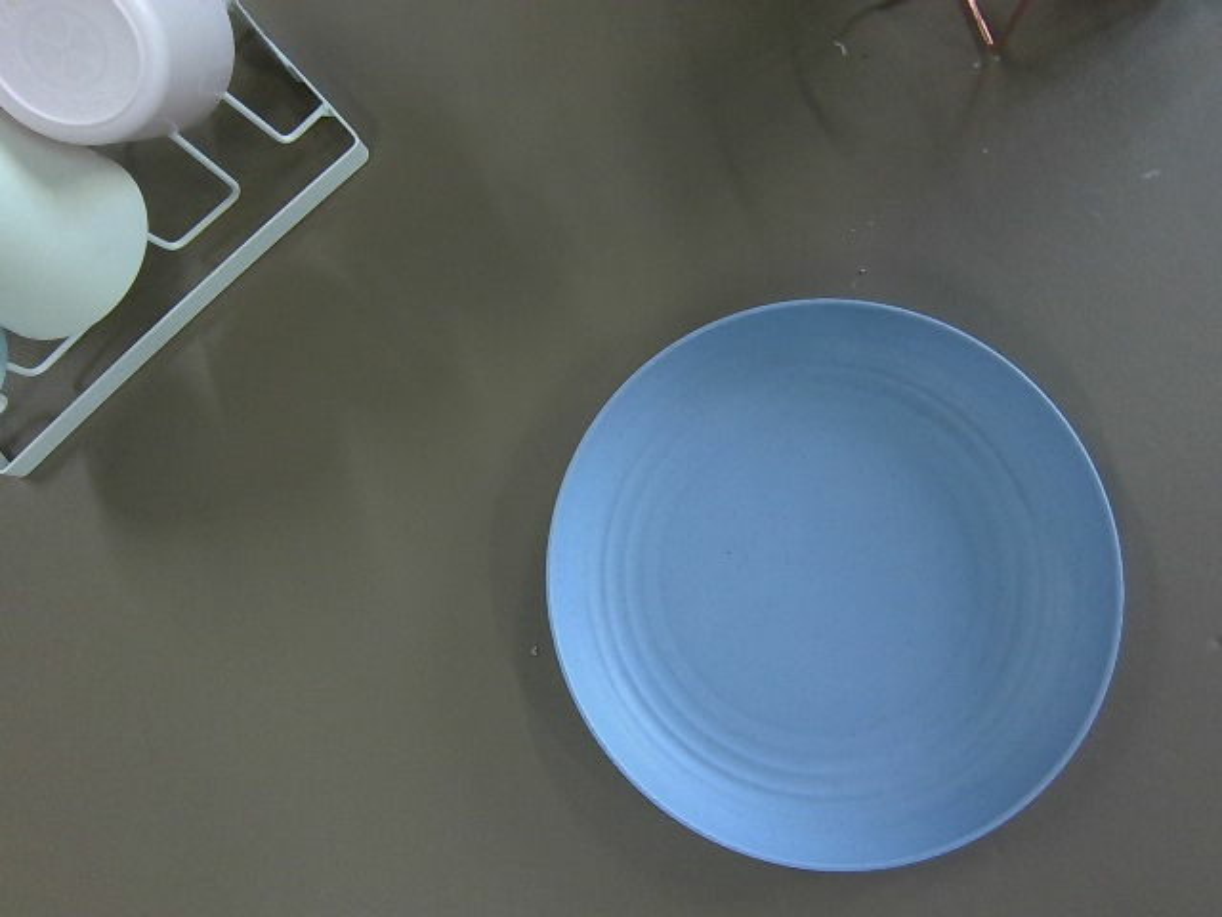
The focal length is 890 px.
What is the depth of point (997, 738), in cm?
35.3
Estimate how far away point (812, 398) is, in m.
0.39
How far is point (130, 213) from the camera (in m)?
0.33
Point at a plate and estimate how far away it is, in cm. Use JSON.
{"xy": [837, 581], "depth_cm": 37.7}
